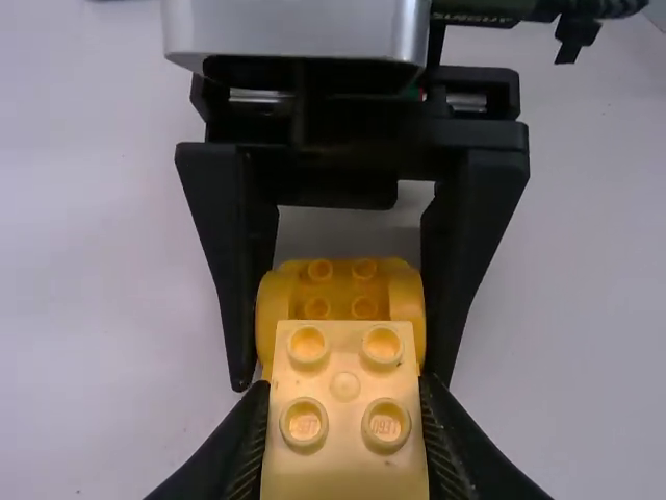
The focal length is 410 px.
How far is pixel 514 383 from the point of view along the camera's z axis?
146 mm

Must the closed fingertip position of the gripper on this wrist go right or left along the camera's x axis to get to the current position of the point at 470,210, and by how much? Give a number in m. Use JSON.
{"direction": "right", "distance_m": 0.035}

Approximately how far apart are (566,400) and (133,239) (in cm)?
19.5

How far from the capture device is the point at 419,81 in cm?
11.7

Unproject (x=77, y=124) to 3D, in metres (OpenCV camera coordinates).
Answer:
(-0.166, -0.081, 0.252)

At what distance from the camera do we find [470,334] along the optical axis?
158 millimetres

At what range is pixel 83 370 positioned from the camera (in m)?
0.155

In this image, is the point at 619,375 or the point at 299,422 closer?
the point at 299,422

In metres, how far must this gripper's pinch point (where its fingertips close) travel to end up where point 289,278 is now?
0.047

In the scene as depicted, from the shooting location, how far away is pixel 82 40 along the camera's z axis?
319 millimetres

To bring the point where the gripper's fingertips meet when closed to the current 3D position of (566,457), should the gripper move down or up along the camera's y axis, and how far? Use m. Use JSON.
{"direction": "down", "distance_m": 0.032}

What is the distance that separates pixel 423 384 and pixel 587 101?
0.236 m

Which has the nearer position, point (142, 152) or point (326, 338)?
point (326, 338)

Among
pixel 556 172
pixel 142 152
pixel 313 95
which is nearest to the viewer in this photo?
pixel 313 95

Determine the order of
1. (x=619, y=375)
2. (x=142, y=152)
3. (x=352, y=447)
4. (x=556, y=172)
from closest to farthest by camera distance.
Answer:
1. (x=352, y=447)
2. (x=619, y=375)
3. (x=556, y=172)
4. (x=142, y=152)

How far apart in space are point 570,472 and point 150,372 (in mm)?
150

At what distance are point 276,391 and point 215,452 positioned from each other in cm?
2.5

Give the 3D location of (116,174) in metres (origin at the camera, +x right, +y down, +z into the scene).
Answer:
(-0.124, -0.044, 0.222)

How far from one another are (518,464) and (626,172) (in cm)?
16.0

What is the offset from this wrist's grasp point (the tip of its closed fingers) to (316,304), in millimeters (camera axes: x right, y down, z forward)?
(-8, -19, 29)

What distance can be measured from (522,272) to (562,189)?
5.9cm

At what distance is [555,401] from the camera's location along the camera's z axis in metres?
0.141

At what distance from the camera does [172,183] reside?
0.707ft

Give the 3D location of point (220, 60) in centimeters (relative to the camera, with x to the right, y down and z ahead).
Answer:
(-2.1, -3.3, 6.9)

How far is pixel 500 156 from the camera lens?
0.108m

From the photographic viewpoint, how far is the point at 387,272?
12.7cm

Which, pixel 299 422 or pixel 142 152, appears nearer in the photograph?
pixel 299 422
